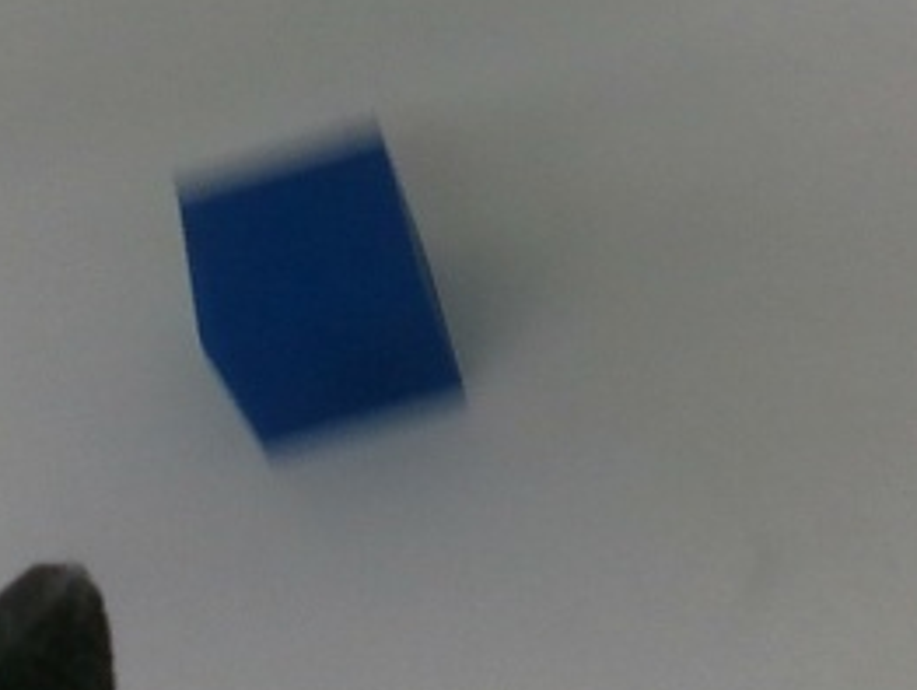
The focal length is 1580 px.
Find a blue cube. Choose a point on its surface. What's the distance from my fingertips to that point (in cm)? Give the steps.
Where the fingertips would meet: pixel (533, 687), depth ~ 11.9 cm
Blue cube: pixel (320, 288), depth ~ 34.3 cm
Ahead = object depth - fingertip depth = 34.3 - 11.9 = 22.4 cm
Right of the fingertips ~ -3.2 cm
Down from the fingertips ~ -2.6 cm
Distance = sqrt(ahead**2 + right**2 + down**2) = sqrt(22.4**2 + (-3.2)**2 + (-2.6)**2) = 22.8 cm
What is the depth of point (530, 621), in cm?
34.1
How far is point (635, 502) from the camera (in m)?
0.35
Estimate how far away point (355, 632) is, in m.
0.35
